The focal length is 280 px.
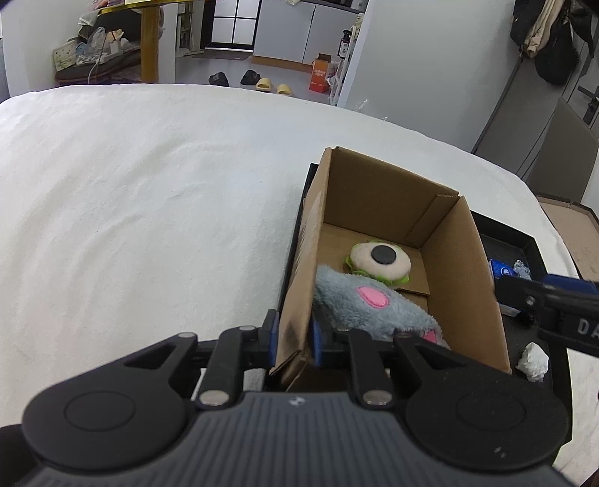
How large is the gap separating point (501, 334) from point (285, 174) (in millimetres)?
324

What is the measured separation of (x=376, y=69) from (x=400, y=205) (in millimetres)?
1378

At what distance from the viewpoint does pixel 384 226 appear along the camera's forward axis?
11.63 inches

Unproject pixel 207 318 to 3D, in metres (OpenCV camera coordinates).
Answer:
(-0.076, 0.059, 0.227)

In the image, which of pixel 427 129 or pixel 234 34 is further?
pixel 234 34

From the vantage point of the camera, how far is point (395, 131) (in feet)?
1.899

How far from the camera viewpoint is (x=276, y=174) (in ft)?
1.241

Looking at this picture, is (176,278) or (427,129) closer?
(176,278)

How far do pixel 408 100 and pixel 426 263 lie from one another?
1439 millimetres

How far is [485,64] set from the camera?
3.397 feet

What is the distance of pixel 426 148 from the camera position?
557 millimetres

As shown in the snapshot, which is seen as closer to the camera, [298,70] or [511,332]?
[511,332]

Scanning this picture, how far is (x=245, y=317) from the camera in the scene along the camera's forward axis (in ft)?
0.771

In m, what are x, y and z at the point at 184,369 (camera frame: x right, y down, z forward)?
(-0.035, 0.037, 0.077)

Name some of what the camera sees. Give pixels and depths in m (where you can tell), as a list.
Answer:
- crumpled white tissue (533, 362)
- white bed (150, 194): 0.310 m
- grey plush (374, 306): 0.166 m
- smaller round green plush eye (378, 260): 0.245 m
- open cardboard box (378, 187): 0.264 m

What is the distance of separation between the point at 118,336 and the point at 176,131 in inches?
14.00

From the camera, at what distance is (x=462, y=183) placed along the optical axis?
1.609 feet

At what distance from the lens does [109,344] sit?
0.189m
